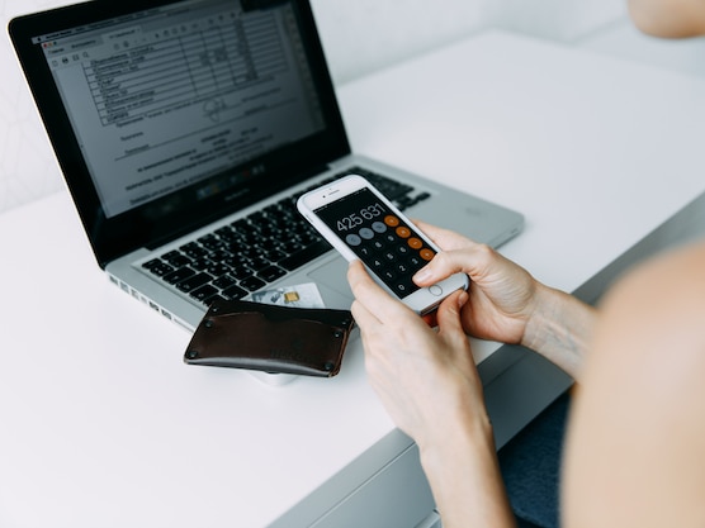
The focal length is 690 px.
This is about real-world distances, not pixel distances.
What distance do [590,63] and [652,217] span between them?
441 mm

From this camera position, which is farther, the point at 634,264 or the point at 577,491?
the point at 634,264

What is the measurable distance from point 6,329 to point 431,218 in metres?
0.40

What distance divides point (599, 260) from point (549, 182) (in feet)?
0.51

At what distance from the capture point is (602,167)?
0.79 m

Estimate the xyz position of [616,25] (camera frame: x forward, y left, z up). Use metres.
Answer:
(1.46, -0.56, 0.50)

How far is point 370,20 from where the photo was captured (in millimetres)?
1099

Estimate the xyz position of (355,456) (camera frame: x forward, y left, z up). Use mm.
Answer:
(469, -2, -131)

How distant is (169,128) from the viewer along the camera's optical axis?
689 millimetres

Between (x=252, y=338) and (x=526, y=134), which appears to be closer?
(x=252, y=338)

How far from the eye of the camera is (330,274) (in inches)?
24.3

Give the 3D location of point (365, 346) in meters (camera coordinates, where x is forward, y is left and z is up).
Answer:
(0.51, -0.01, -0.06)

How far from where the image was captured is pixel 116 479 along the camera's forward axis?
46 centimetres

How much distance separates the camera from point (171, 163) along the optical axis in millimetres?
690

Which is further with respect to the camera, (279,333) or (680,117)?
(680,117)

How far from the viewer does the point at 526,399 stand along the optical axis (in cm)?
65

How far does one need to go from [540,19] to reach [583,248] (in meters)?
0.77

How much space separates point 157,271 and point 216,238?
68 mm

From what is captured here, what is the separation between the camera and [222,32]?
715 millimetres

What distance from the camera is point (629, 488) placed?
298 mm

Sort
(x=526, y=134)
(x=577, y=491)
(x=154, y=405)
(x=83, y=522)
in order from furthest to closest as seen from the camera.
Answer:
1. (x=526, y=134)
2. (x=154, y=405)
3. (x=83, y=522)
4. (x=577, y=491)

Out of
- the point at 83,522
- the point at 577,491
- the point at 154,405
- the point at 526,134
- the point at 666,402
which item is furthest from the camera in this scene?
the point at 526,134

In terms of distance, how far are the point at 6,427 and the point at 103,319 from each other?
0.41 ft
